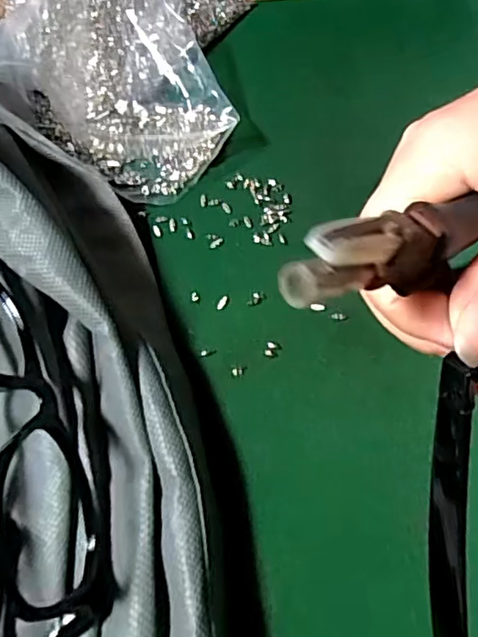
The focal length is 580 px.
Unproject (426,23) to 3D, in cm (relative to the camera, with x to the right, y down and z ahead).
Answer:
(11.6, -18.4, 31.9)

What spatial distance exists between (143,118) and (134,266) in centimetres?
8.6

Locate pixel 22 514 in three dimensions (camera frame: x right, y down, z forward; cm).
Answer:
(-7.9, 6.6, 26.6)

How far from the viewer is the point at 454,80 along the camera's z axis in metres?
0.309

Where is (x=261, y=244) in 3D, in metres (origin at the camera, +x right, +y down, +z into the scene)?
(0.012, -0.040, 0.294)

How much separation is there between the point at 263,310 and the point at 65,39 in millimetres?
193

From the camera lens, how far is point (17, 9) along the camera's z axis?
314mm

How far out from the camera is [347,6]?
0.328m

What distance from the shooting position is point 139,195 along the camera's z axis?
309 mm

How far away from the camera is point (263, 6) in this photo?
33.0 centimetres

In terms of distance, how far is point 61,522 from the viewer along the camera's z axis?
0.259 meters

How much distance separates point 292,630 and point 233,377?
9.3 centimetres

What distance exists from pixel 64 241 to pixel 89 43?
13.6 cm

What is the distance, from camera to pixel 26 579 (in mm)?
255

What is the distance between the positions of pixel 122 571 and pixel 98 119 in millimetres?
209

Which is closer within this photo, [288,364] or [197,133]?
[288,364]

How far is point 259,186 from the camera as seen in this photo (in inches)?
11.83

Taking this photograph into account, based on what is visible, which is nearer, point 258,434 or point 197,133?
point 258,434

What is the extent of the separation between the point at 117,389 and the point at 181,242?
0.080 m

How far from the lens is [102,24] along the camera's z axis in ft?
1.029
